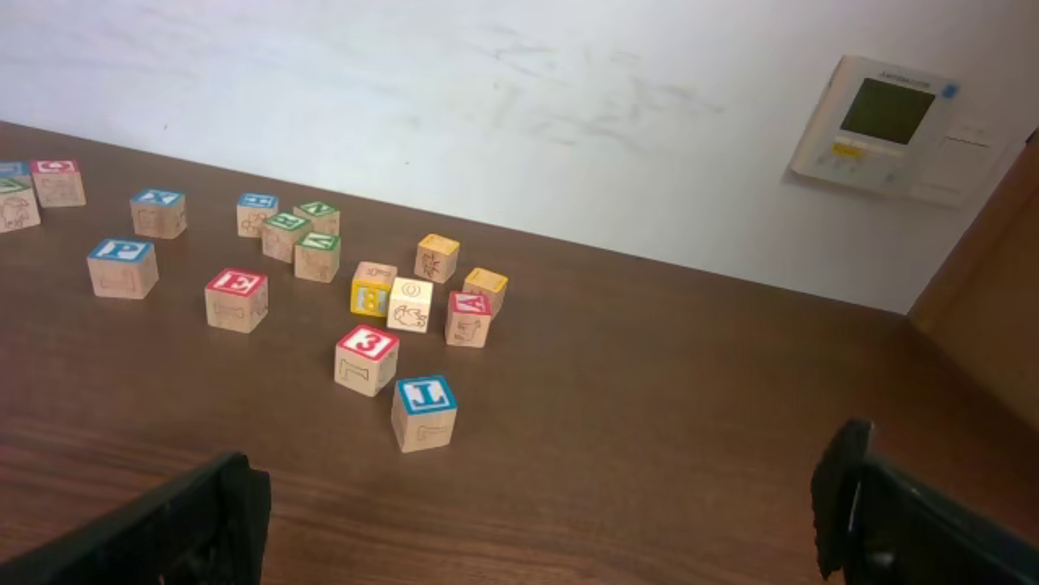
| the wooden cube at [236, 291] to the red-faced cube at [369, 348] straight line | 10.4cm |
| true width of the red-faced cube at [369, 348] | 3.9cm |
